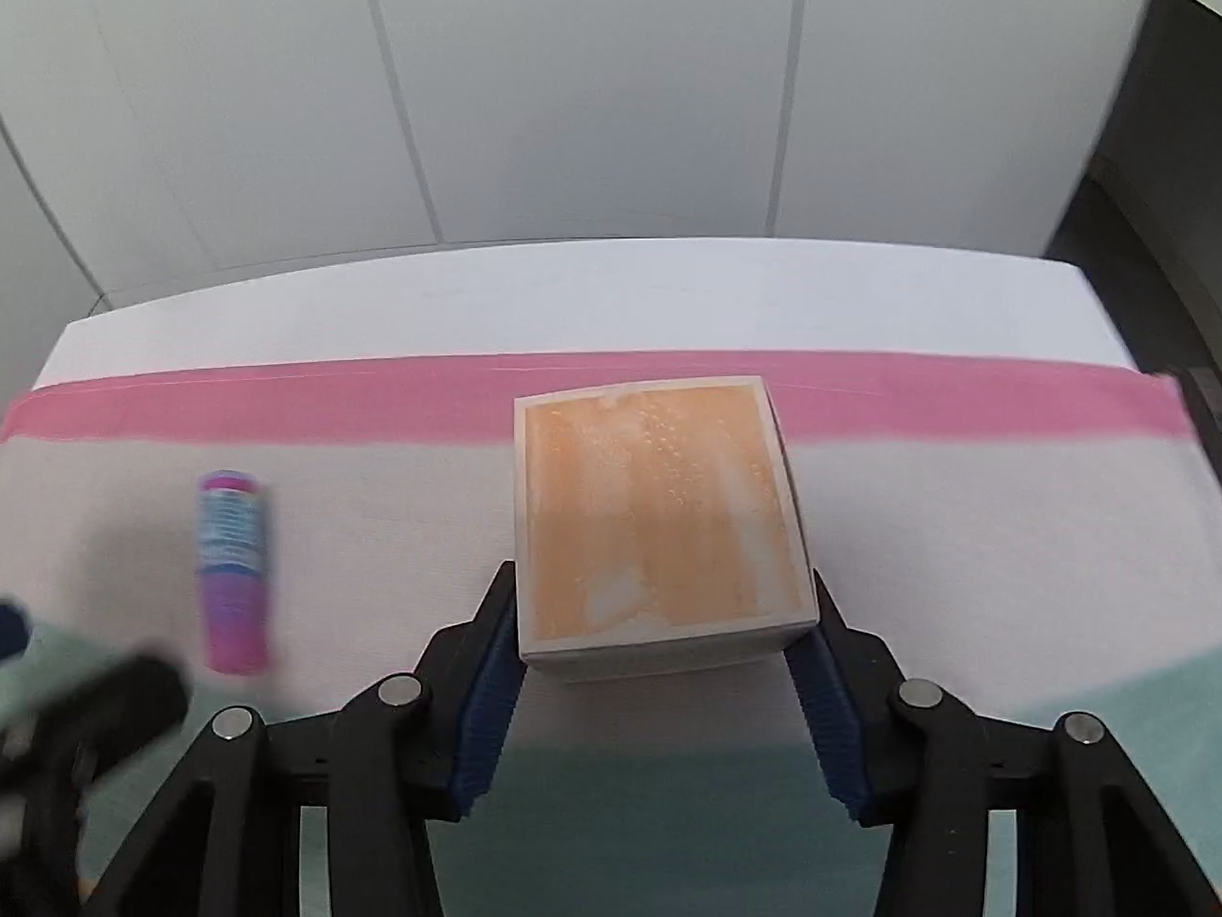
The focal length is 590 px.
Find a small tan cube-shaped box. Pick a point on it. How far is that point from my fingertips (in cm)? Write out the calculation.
Where the fingertips would meet: at (656, 593), depth ≈ 12.9 cm
Small tan cube-shaped box: at (662, 552), depth ≈ 9.6 cm
Ahead = object depth − fingertip depth = 9.6 − 12.9 = -3.3 cm
Right of the fingertips ≈ 0.1 cm
Down from the fingertips ≈ -1.7 cm
Straight-line distance = √(ahead² + right² + down²) = √((-3.3)² + 0.1² + (-1.7)²) = 3.7 cm
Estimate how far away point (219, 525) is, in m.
0.127
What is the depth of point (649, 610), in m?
0.091
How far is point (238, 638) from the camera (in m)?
0.119
